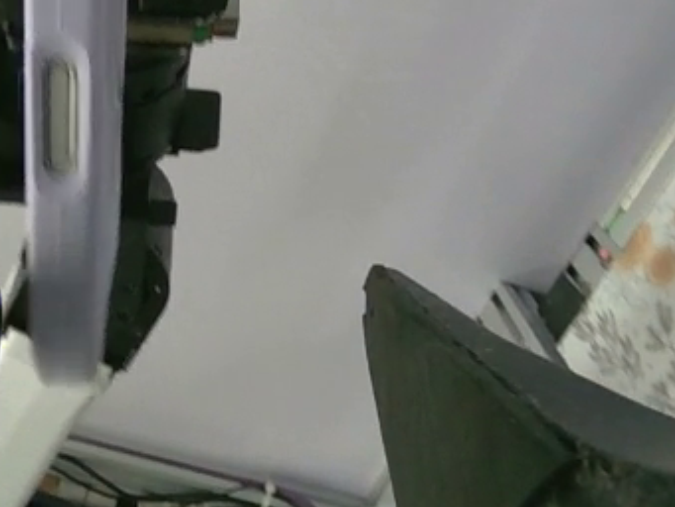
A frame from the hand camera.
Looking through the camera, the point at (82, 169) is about 12.7 centimetres away.
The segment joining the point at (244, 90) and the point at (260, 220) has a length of 11.9 centimetres.
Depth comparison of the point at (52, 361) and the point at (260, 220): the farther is the point at (260, 220).
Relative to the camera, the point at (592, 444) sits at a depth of 8.0 centimetres.
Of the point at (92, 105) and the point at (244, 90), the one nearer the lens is the point at (92, 105).
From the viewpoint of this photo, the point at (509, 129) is 72.4 centimetres away.
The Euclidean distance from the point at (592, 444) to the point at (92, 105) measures 8.3 centimetres.
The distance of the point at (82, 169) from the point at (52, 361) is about 3.3 centimetres.
